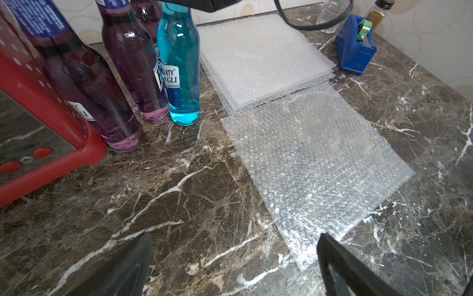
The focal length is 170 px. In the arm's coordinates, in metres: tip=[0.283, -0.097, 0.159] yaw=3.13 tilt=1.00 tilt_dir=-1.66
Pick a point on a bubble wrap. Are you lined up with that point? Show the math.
Bubble wrap: at (324, 168)
Spot straight below the gripper: (221, 246)
Error right in the image ~ 0.186 m
Error up in the image ~ 0.118 m
Image right, in the arm's axes = (cos(yaw), sin(yaw)) = (cos(3.13), sin(3.13)) = (-1.000, 0.012)
Image up, in the arm's axes = (-sin(yaw), cos(yaw)) = (-0.012, -1.000)
Move = error right * image right + error up * image up = 0.186 * (-1.000, 0.012) + 0.118 * (-0.012, -1.000) = (-0.187, -0.116) m
Goal = tip + move = (0.283, -0.097) + (-0.187, -0.116) = (0.096, -0.213) m
Distance to move = sqrt((-0.187)**2 + (-0.116)**2) = 0.220 m
Lined up (within 0.02 m)? 0.220 >= 0.02, so no
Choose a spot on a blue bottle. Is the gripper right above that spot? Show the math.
Blue bottle: at (178, 34)
Spot straight below the gripper: (221, 246)
Error right in the image ~ -0.060 m
Error up in the image ~ 0.184 m
Image right, in the arm's axes = (cos(yaw), sin(yaw)) = (cos(3.13), sin(3.13)) = (-1.000, 0.012)
Image up, in the arm's axes = (-sin(yaw), cos(yaw)) = (-0.012, -1.000)
Move = error right * image right + error up * image up = -0.060 * (-1.000, 0.012) + 0.184 * (-0.012, -1.000) = (0.058, -0.185) m
Goal = tip + move = (0.283, -0.097) + (0.058, -0.185) = (0.341, -0.282) m
Distance to move = sqrt(0.058**2 + (-0.185)**2) = 0.194 m
Lined up (within 0.02 m)? 0.194 >= 0.02, so no
